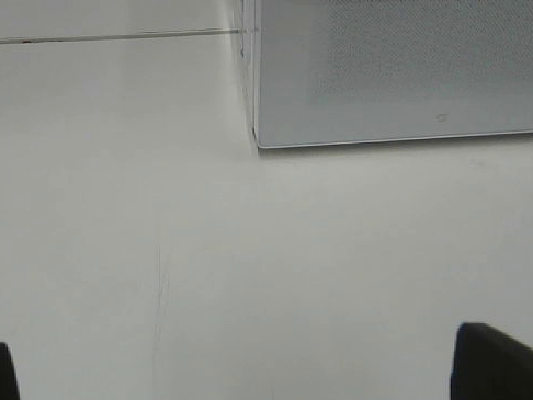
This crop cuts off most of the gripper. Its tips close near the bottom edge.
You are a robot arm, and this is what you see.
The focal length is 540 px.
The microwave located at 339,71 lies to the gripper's right.
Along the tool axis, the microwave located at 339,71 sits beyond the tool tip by 38.7 cm.
